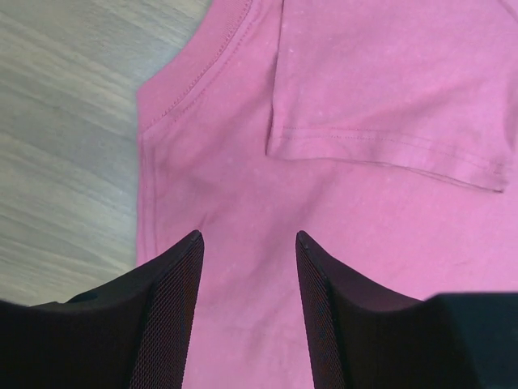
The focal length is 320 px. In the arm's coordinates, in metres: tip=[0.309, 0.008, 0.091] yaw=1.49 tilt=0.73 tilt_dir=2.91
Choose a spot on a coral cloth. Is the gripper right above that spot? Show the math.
Coral cloth: pixel (354, 123)
Spot straight below the gripper: (237, 207)
Error right in the image ≈ 0.085 m
Error up in the image ≈ 0.059 m
Image right, in the arm's axes = (cos(yaw), sin(yaw)) = (cos(1.49), sin(1.49)) = (0.081, 0.997)
Image up, in the arm's axes = (-sin(yaw), cos(yaw)) = (-0.997, 0.081)
Move = error right × image right + error up × image up = 0.085 × (0.081, 0.997) + 0.059 × (-0.997, 0.081) = (-0.052, 0.090) m
New position = tip + move = (0.309, 0.008) + (-0.052, 0.090) = (0.257, 0.098) m
Length of the move = √((-0.052)² + 0.090²) = 0.104 m
Lined up (within 0.02 m)? 0.104 ≥ 0.02, so no
